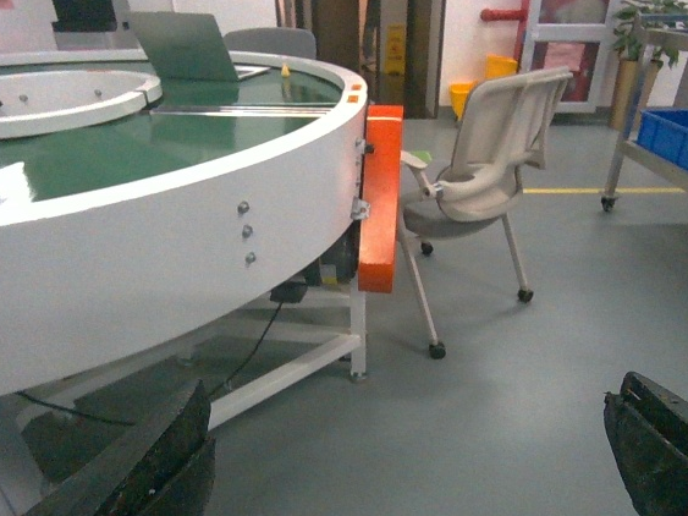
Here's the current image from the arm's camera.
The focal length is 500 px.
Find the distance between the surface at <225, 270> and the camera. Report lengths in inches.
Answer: 31.3 inches
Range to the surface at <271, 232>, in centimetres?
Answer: 84.9 centimetres
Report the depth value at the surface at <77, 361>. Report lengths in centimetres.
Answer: 69.9 centimetres
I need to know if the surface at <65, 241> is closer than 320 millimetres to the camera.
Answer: nope
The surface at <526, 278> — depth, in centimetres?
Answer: 186.7 centimetres
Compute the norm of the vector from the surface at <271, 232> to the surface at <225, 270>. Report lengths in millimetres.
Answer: 106 millimetres
